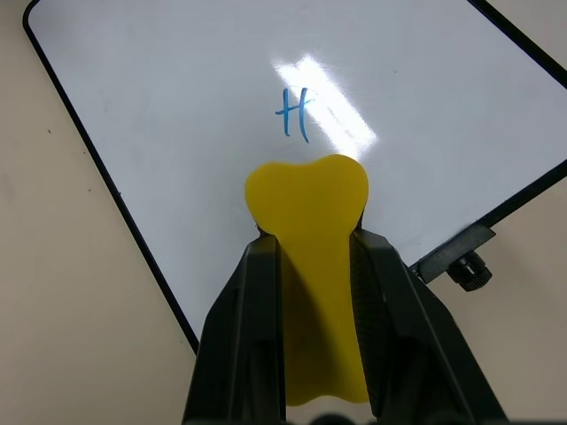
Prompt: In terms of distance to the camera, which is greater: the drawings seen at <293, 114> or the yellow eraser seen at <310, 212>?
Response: The drawings, I'd say.

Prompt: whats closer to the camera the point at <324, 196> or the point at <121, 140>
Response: I'd say the point at <324, 196>.

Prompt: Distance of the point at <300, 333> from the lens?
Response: Estimated at 9.2 centimetres.

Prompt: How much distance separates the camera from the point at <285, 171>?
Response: Looks like 9.7 centimetres.

